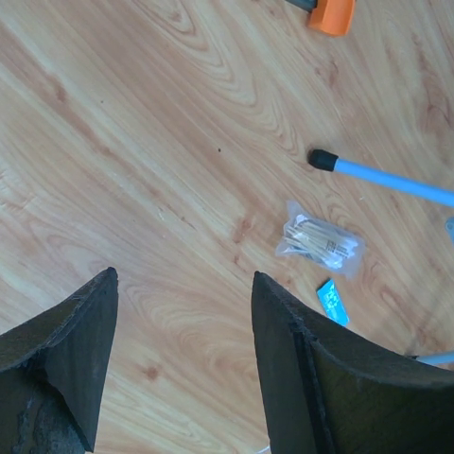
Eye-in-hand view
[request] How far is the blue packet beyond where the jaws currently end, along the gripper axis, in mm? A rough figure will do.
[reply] 164
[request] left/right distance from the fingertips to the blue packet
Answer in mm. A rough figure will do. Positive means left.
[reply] -167
